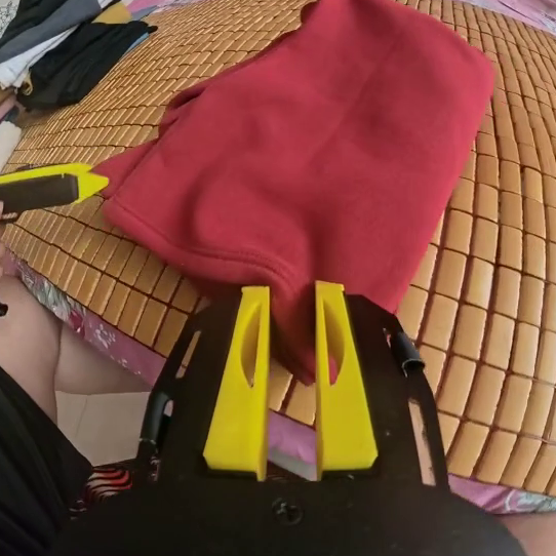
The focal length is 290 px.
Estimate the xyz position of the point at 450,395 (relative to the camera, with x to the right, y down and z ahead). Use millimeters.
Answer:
(126, 85, 177)

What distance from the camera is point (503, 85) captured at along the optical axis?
11.22 inches

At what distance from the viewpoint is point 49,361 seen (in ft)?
1.116

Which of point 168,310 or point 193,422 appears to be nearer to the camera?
point 193,422

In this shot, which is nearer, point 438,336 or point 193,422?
point 193,422

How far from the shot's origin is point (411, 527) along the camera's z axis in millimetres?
37

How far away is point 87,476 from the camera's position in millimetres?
294

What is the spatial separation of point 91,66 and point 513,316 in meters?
0.903

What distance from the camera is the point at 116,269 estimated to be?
28.4cm

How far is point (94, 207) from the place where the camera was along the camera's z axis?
33.3cm

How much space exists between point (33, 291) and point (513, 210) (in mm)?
626

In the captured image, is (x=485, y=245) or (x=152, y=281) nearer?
(x=485, y=245)

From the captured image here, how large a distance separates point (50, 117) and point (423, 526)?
922mm

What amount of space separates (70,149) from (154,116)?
200 millimetres

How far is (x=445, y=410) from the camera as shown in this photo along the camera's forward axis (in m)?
0.174

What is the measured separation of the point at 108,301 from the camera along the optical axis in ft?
0.902

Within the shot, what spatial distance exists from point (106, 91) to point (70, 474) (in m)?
0.699

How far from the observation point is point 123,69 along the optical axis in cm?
52.6

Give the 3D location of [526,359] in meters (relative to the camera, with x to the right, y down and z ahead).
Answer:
(0.195, 0.063, 0.170)

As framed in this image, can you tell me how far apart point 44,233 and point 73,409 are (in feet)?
2.966

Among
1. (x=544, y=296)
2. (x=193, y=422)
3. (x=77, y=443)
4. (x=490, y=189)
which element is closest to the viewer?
(x=193, y=422)

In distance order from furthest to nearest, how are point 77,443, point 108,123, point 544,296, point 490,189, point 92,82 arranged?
point 77,443
point 92,82
point 108,123
point 490,189
point 544,296

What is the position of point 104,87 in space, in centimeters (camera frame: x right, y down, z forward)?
(-40.1, -43.6, 51.1)
